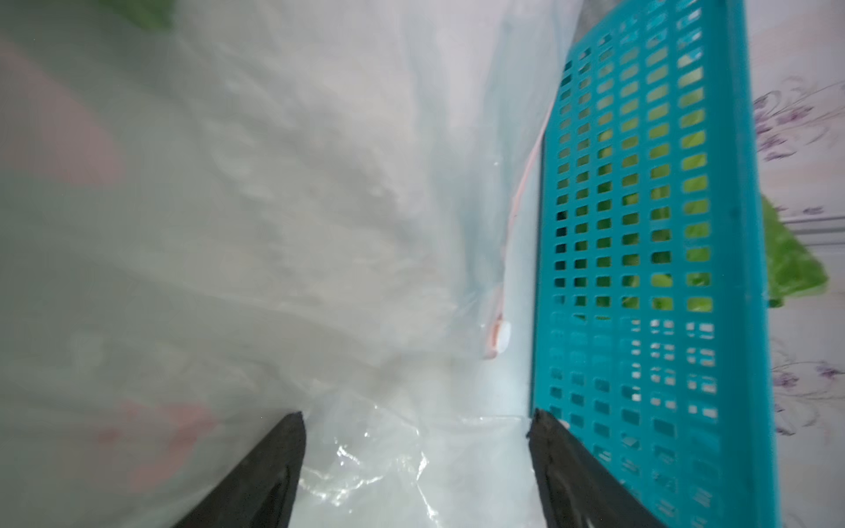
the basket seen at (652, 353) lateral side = right
